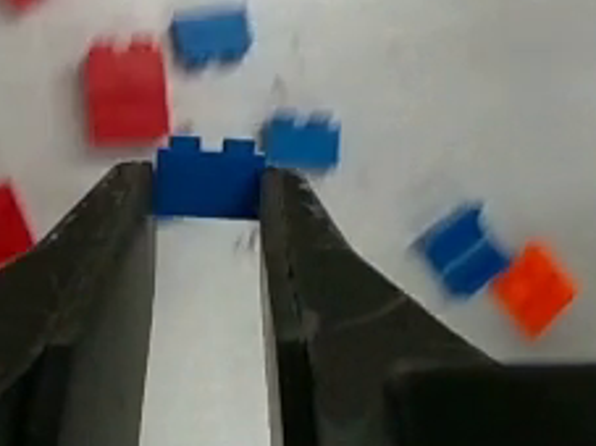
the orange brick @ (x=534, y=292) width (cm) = 1.6
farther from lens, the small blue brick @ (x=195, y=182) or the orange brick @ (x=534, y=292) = orange brick
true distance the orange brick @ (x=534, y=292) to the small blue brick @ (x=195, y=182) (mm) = 119
